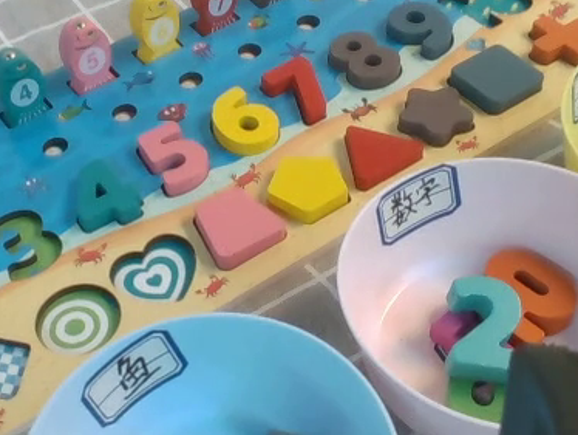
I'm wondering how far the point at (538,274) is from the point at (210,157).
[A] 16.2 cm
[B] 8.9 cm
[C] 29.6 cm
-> A
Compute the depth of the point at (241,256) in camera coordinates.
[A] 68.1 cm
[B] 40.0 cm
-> B
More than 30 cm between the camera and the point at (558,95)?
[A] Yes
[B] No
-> A
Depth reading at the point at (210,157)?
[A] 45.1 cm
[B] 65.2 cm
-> A
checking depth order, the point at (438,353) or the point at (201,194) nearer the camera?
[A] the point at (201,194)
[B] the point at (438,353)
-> B
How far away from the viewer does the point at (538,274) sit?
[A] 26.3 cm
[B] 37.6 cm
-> B
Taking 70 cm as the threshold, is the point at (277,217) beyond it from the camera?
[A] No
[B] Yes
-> A
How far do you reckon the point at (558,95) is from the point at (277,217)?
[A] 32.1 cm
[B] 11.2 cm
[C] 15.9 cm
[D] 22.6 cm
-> C
